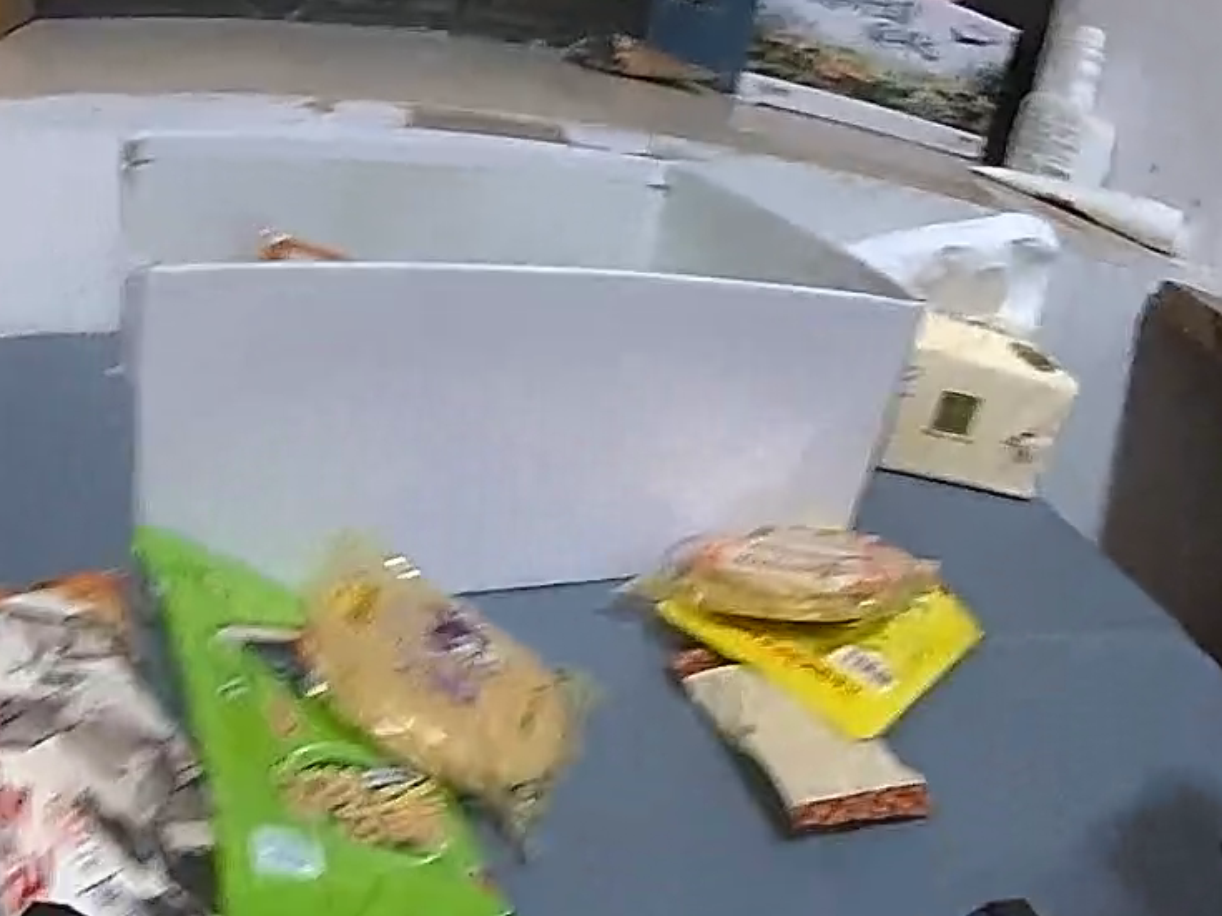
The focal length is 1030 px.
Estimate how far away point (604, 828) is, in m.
0.280
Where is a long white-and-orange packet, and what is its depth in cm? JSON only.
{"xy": [90, 810], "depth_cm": 20.1}
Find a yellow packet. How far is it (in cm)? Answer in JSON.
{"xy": [838, 652], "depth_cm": 32.7}
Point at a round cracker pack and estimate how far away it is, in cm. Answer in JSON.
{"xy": [439, 685], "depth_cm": 26.9}
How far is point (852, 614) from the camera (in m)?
0.322
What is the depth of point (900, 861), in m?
0.287
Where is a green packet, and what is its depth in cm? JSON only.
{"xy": [323, 793], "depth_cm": 23.6}
